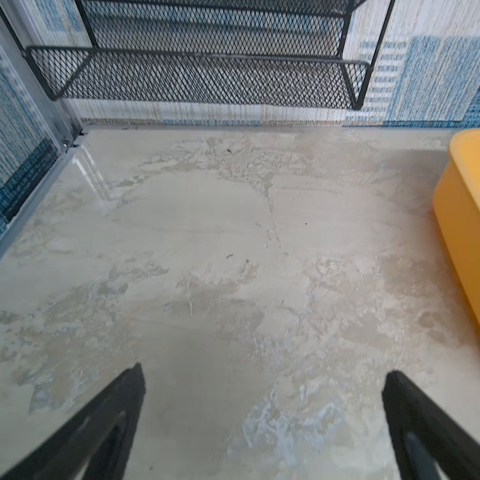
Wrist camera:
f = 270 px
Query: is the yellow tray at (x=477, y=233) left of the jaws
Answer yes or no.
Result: No.
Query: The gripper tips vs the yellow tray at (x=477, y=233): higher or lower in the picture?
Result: Lower.
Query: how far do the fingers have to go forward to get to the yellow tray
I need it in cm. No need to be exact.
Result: 12
